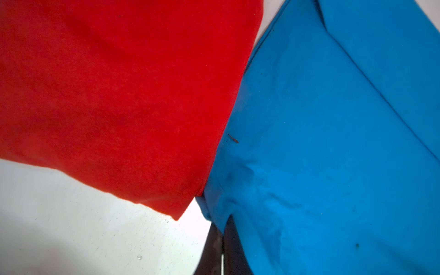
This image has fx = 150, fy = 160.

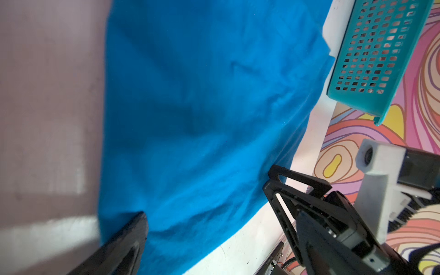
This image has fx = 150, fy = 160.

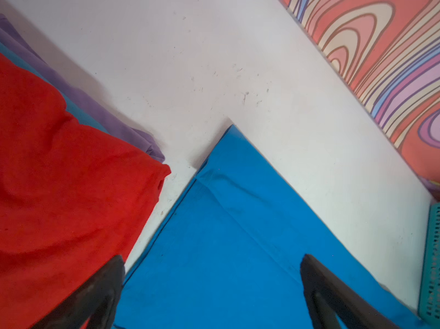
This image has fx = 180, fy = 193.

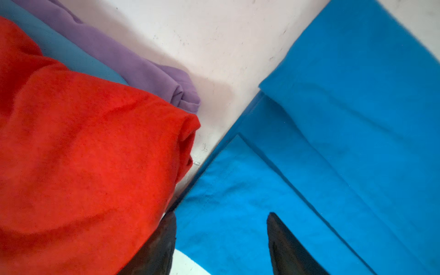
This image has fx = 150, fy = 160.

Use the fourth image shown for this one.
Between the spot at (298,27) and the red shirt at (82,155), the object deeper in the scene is the spot at (298,27).
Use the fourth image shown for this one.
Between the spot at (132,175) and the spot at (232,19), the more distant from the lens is the spot at (232,19).
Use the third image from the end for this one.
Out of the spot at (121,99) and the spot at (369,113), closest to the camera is the spot at (121,99).
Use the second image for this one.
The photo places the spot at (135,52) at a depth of 0.066 metres.
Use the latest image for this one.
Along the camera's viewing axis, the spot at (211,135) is 0.142 metres out.
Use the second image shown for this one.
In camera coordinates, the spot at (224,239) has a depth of 0.165 metres.
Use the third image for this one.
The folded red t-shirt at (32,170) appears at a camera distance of 0.125 metres.
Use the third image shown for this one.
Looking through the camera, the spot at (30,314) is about 0.125 metres away.
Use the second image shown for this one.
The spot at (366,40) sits 0.290 metres from the camera.
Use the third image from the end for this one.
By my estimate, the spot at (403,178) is 0.144 metres from the camera.
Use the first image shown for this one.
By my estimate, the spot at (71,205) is 0.154 metres from the camera.
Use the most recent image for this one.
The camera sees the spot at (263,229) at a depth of 0.146 metres.
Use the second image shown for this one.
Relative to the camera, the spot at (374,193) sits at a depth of 0.158 metres.
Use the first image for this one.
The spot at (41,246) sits 0.151 metres from the camera.
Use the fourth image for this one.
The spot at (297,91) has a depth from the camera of 0.125 metres.
